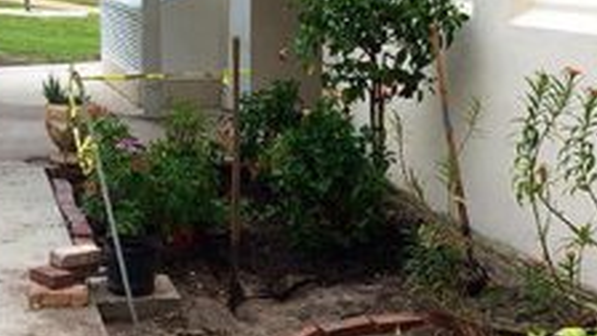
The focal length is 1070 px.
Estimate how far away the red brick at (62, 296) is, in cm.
509.0
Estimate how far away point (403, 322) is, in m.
4.996
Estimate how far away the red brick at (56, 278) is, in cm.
521.5
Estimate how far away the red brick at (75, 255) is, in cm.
535.2
